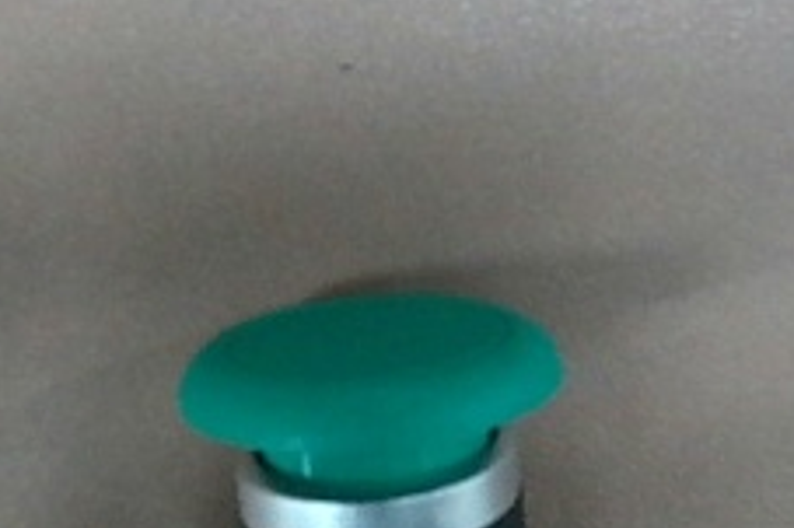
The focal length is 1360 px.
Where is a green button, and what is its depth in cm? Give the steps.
Pixel: (372, 396)
Opposite edges: (180, 396), (550, 396)
Apparent size = 550 - 180 = 370 px
True size ≈ 3.5 cm
Depth = focal length × true size / apparent size = 1360 × 3.5 / 370 = 12.9 cm
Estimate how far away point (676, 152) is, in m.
0.150
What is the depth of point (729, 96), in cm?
15.0
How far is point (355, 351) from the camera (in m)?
0.133
